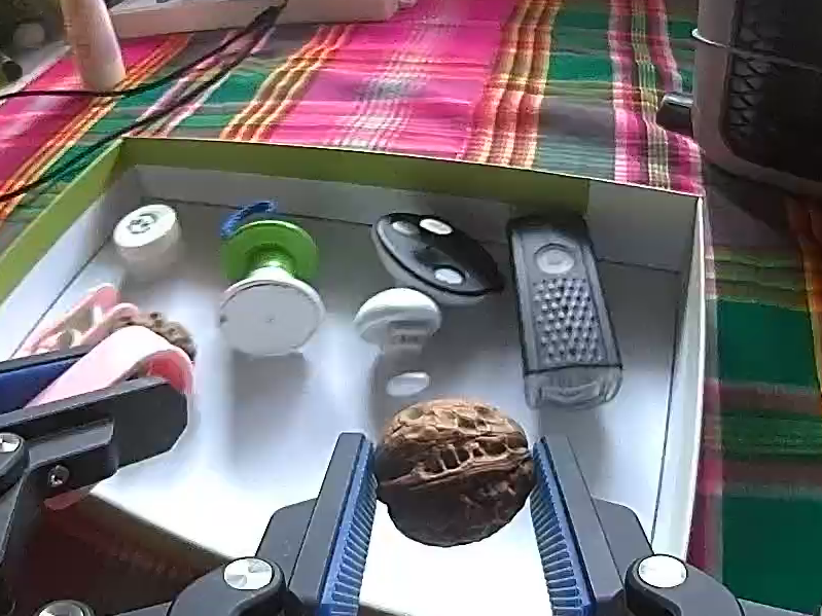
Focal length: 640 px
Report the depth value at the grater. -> Around 6.9 in.
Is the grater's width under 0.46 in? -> No.
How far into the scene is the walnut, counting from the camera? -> Around 4.1 in.
